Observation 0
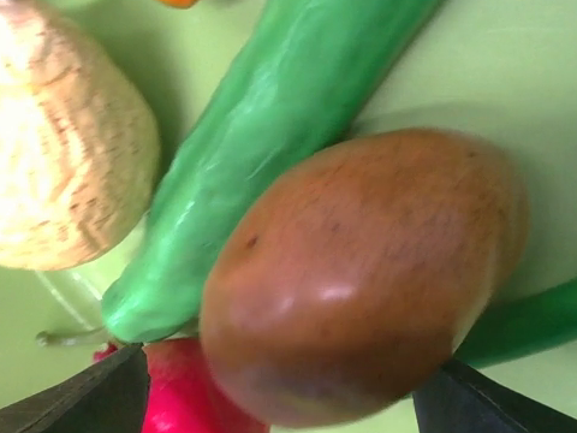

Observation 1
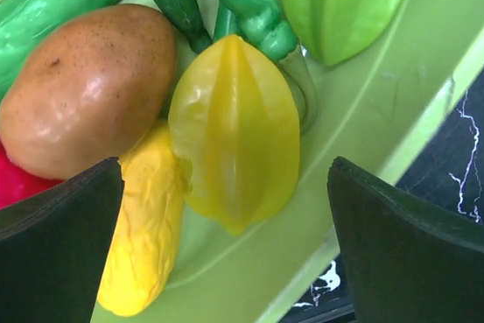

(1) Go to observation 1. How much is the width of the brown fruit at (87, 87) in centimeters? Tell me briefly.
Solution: The brown fruit at (87, 87): about 5.4 centimetres.
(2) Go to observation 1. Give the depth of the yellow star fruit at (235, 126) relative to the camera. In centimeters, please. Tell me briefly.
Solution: Around 15.3 centimetres.
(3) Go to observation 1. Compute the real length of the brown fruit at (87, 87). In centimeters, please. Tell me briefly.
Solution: Somewhere around 8.3 centimetres.
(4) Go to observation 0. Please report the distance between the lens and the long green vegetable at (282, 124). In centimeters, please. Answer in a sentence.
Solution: I'd say 12.8 centimetres.
